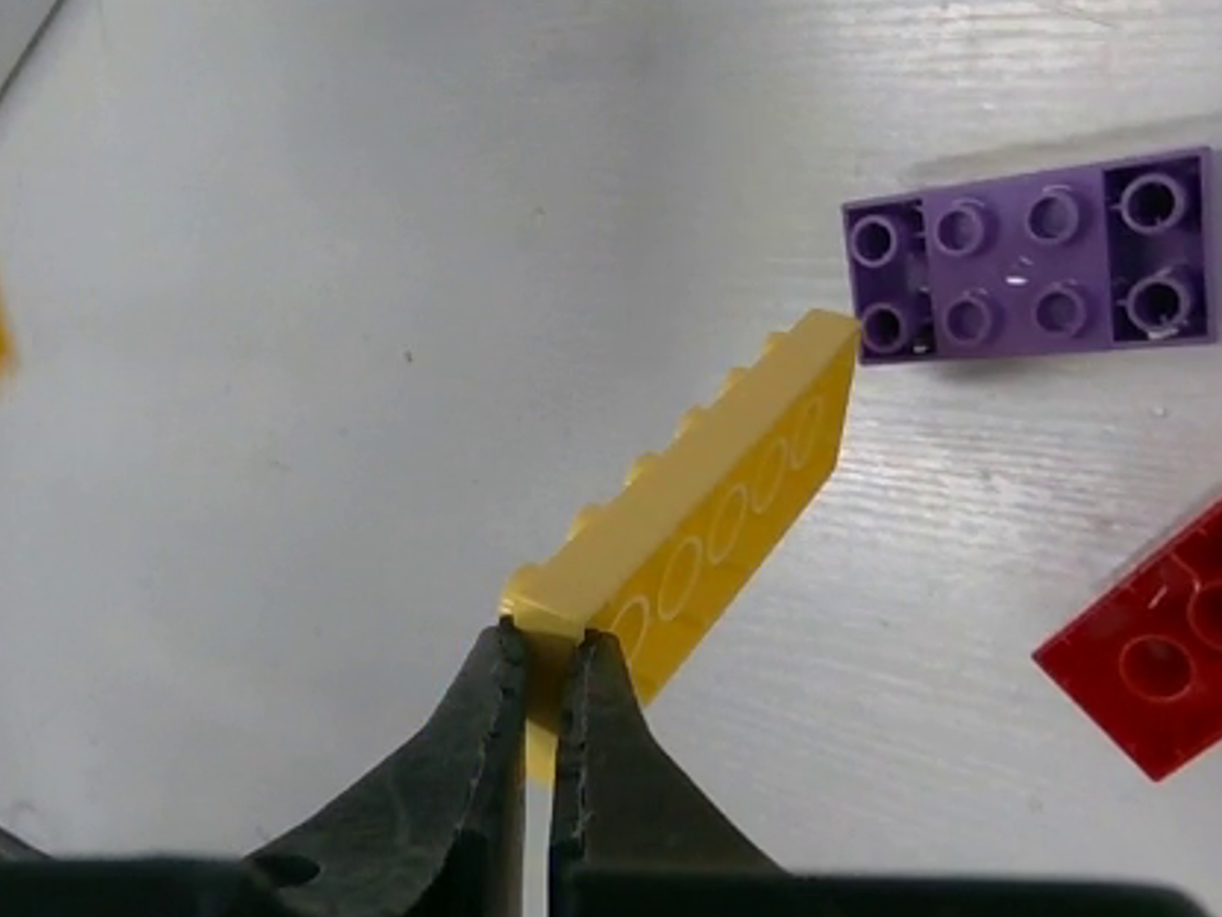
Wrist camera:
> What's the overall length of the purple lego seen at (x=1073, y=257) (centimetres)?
6.1cm.
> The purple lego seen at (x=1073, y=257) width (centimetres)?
3.1cm.
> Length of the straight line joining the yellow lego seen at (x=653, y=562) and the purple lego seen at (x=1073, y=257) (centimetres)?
9.9cm.
